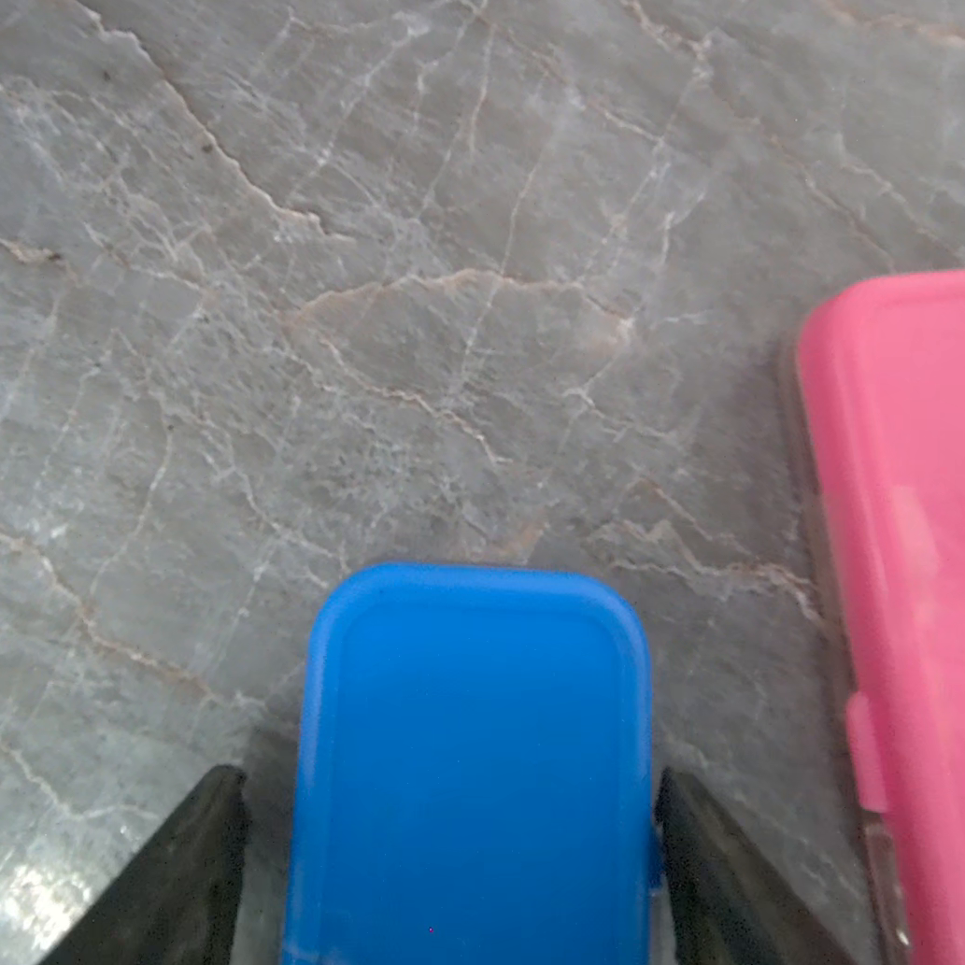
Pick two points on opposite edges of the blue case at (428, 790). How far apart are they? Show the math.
True size ≈ 4.6 cm
Edges: (296, 786), (652, 799)
Size in the image = sqrt((652 - 296)^2 + (799 - 786)^2) = 356 px
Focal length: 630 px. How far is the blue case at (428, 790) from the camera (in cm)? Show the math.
Depth = focal length * true size / size in the image = 630 * 4.6 / 356 = 8.1 cm
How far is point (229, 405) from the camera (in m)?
0.109
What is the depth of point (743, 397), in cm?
11.3
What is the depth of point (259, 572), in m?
0.105
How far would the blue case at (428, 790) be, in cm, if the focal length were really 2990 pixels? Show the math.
Depth = focal length * true size / size in the image = 2990 * 4.6 / 356 = 38.6 cm
